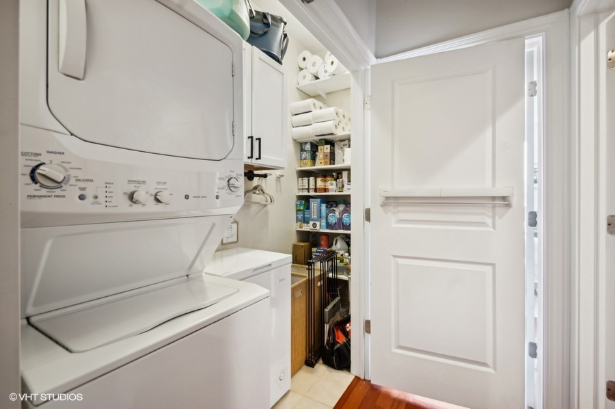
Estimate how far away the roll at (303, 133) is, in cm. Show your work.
Opposite edges: (291, 135), (312, 132)
Actual span ~ 21.5 cm
Span in pixels = sqrt((312 - 291)**2 + (135 - 132)**2) = 21 px
Focal length ~ 260 px
Depth = focal length * actual span / span in pixels = 260 * 21.5 / 21 = 266.2 cm
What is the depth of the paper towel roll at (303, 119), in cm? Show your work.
Opposite edges: (291, 121), (312, 118)
Actual span ~ 21.6 cm
Span in pixels = sqrt((312 - 291)**2 + (121 - 118)**2) = 21 px
Depth = focal length * actual span / span in pixels = 260 * 21.6 / 21 = 267.4 cm
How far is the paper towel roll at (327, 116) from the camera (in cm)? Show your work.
Opposite edges: (311, 116), (340, 111)
Actual span ~ 28.4 cm
Span in pixels = sqrt((340 - 311)**2 + (116 - 111)**2) = 29 px
Depth = focal length * actual span / span in pixels = 260 * 28.4 / 29 = 254.6 cm
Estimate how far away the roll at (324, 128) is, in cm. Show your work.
Opposite edges: (310, 129), (339, 127)
Actual span ~ 27.5 cm
Span in pixels = sqrt((339 - 310)**2 + (129 - 127)**2) = 29 px
Depth = focal length * actual span / span in pixels = 260 * 27.5 / 29 = 246.6 cm
